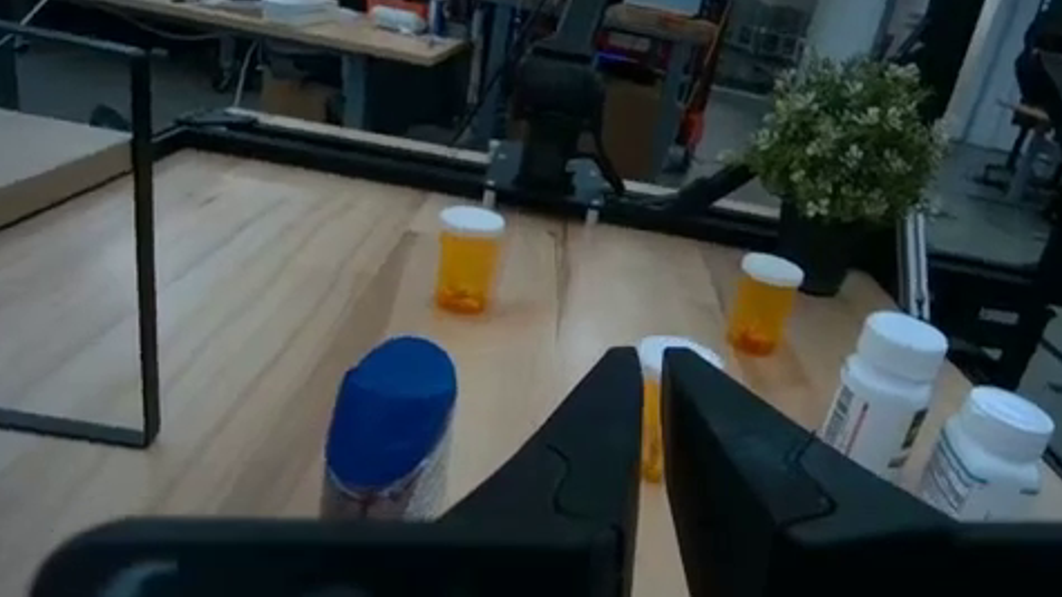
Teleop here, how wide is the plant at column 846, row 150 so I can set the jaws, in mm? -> About 158 mm.
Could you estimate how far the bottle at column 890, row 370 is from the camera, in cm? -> About 39.0 cm.
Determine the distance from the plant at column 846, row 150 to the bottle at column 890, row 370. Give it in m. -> About 0.266 m.
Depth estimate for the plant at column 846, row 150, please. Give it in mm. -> About 603 mm.
